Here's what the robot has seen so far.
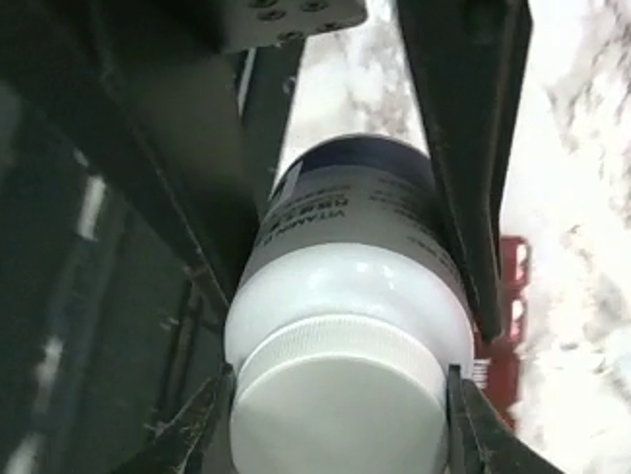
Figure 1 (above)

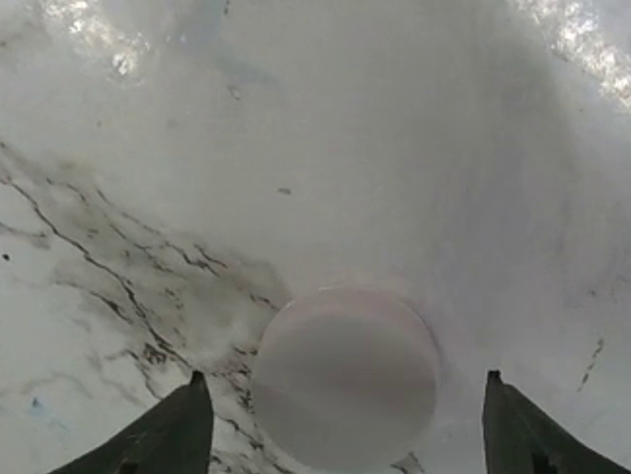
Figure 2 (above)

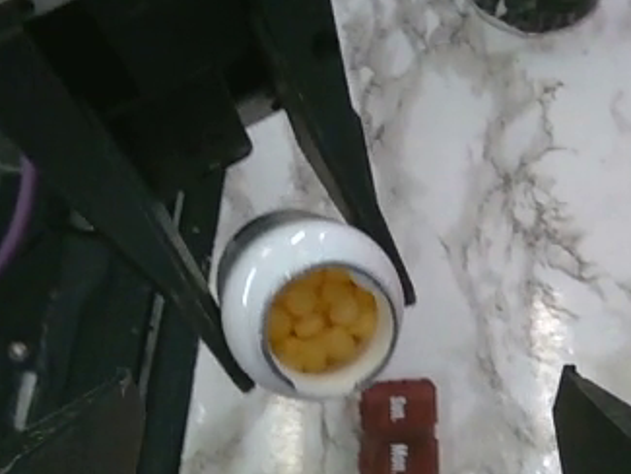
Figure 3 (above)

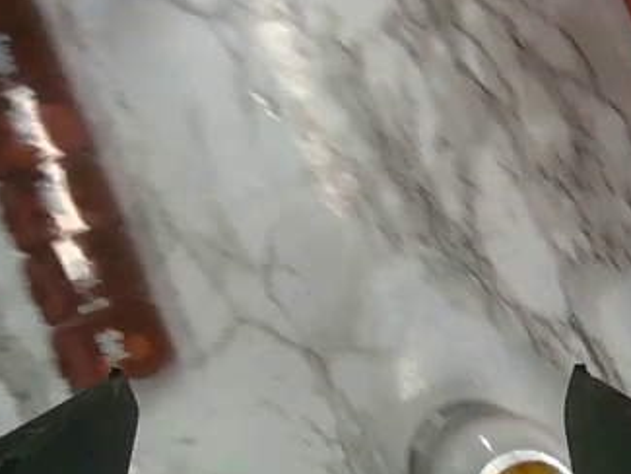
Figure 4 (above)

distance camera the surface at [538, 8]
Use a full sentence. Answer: Seen from the camera, the surface at [538, 8] lies at a depth of 0.323 m.
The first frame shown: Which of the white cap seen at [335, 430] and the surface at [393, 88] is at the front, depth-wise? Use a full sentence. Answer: The nearer to the camera, of the white cap seen at [335, 430] and the surface at [393, 88], is the white cap seen at [335, 430].
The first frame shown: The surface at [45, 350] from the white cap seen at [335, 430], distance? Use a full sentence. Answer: The segment joining the surface at [45, 350] and the white cap seen at [335, 430] has a length of 0.325 m.
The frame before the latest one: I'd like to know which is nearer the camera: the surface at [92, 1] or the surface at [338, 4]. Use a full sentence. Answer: Of the surface at [92, 1] and the surface at [338, 4], nearest the camera position is the surface at [92, 1].
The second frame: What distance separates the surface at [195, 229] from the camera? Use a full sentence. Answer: The distance from the camera to the surface at [195, 229] is 0.160 m.
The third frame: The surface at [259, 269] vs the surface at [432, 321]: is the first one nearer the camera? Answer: Yes.
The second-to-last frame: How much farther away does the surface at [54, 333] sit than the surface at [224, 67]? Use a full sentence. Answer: The surface at [54, 333] is more remote from the camera than the surface at [224, 67] by 0.237 m.
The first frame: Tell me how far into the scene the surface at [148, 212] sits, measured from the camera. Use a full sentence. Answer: Looking through the camera, the surface at [148, 212] is about 0.157 m away.
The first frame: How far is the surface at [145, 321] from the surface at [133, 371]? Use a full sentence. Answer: Measured in 3D, the distance from the surface at [145, 321] to the surface at [133, 371] is 0.028 m.
